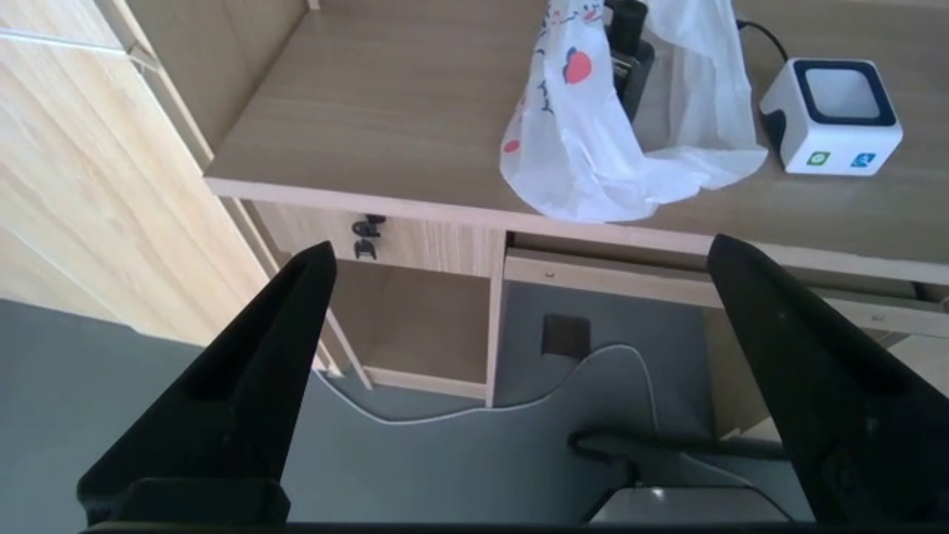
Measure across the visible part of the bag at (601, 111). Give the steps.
Real size: about 24.4 cm
Opposite edges: (516, 111), (751, 111)
Apparent size = 751 - 516 = 235 px
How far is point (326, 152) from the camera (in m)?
0.531
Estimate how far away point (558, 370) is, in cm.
114.7
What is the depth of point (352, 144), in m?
0.537
